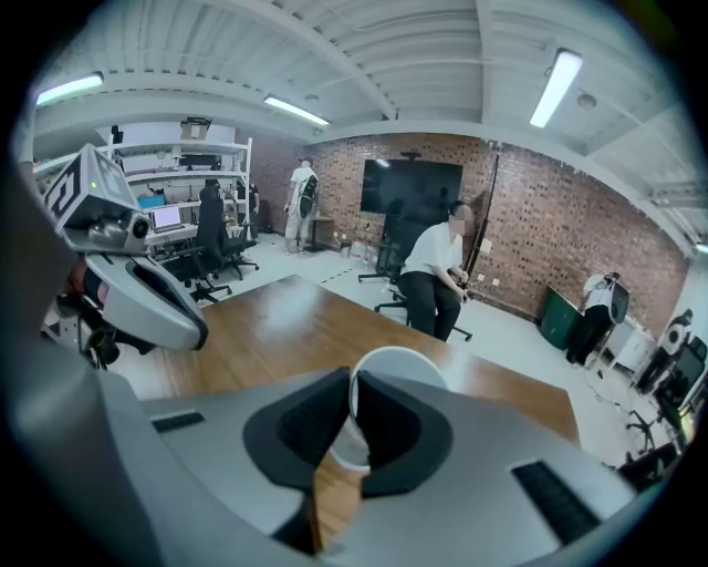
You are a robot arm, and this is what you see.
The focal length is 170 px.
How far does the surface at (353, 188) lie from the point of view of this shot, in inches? 119.1in
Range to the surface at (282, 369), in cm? 28.0cm
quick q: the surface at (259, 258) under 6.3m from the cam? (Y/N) Y
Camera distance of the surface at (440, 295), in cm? 121.0cm
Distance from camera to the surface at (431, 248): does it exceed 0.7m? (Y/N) Y
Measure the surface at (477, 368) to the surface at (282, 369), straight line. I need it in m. 0.429m
